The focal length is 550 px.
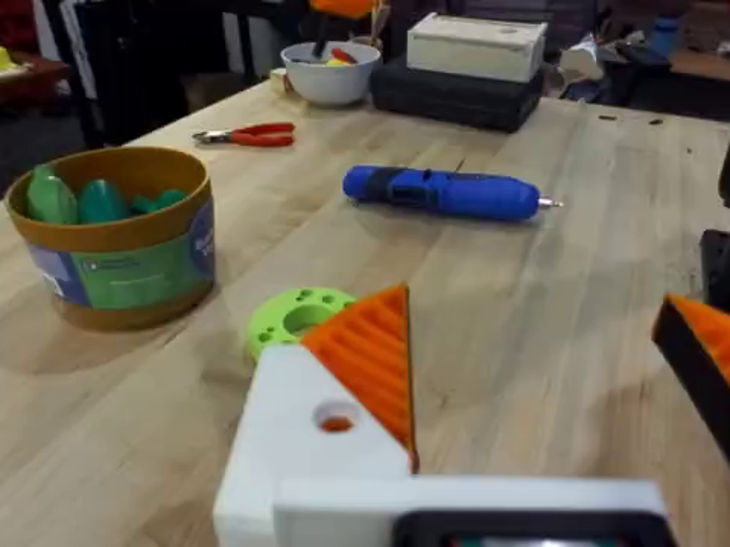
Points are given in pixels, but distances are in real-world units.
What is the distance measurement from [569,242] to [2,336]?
495 mm

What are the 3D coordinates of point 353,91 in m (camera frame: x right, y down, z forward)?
(-0.016, -0.277, 0.851)

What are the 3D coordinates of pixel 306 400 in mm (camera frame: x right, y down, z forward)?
(-15, 32, 142)

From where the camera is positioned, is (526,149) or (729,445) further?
(526,149)

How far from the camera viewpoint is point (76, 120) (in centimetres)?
341.5

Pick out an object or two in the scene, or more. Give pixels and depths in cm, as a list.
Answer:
- bucket [114, 230]: 37.9 cm

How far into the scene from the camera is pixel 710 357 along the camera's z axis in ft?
0.558

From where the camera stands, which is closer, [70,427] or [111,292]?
[70,427]

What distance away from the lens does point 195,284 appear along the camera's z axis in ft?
1.463

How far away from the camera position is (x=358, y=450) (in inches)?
5.05

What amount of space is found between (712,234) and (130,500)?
1.798ft

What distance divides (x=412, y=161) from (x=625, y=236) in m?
0.278

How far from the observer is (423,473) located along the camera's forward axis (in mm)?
327

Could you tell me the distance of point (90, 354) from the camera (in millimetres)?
419

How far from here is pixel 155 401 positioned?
379 mm

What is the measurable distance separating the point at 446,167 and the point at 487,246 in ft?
0.610

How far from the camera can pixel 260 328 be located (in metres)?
0.407

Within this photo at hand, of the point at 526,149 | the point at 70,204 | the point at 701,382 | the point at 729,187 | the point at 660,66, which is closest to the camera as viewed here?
the point at 701,382
